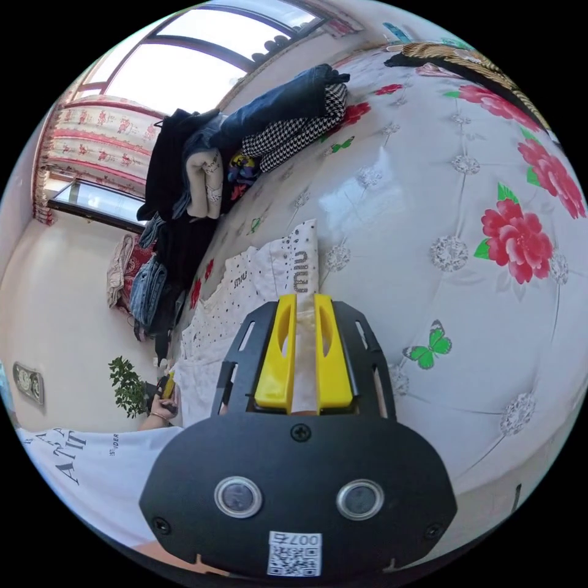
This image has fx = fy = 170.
the spot at pixel (267, 256) distance to camera (centimeters): 29.2
depth at the spot at pixel (407, 359) (centimeters): 12.5
distance camera to the spot at pixel (228, 179) (centimeters): 48.9
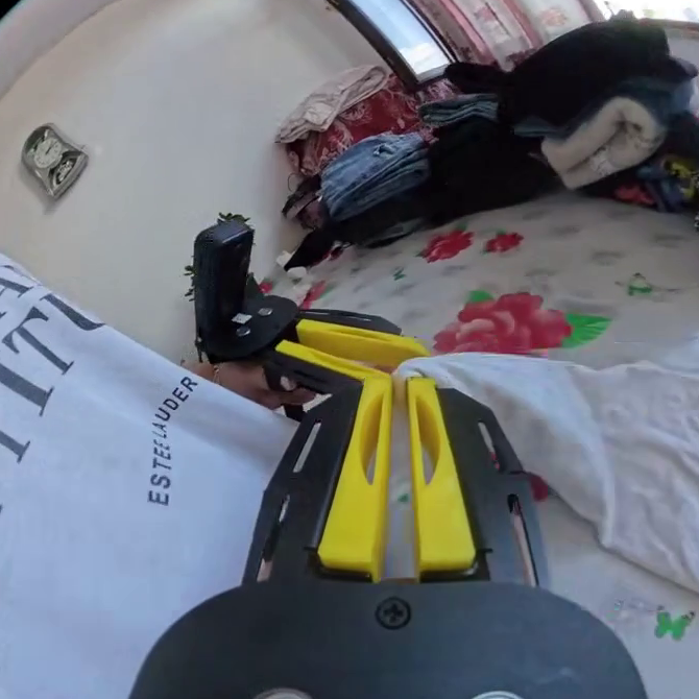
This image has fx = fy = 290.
the spot at pixel (547, 190) distance to camera (centimeters): 58.6
depth at the spot at pixel (286, 174) (centimeters): 147.3
distance camera to the spot at pixel (448, 229) (centimeters): 75.4
